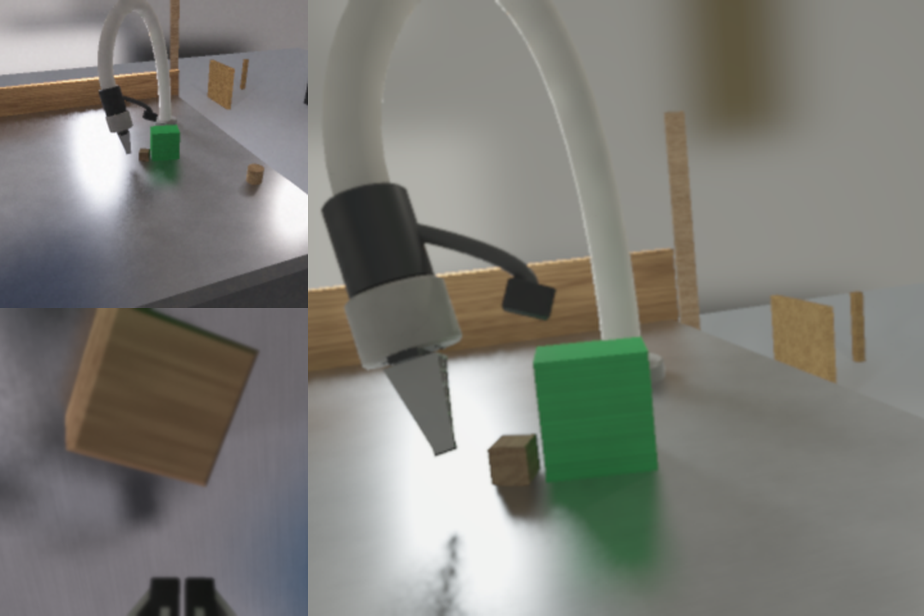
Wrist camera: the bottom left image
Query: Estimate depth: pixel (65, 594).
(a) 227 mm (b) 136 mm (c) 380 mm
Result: (b) 136 mm
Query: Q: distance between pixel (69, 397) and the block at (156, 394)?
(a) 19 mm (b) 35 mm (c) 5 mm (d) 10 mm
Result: (b) 35 mm
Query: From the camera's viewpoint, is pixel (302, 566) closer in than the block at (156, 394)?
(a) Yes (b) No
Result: (b) No
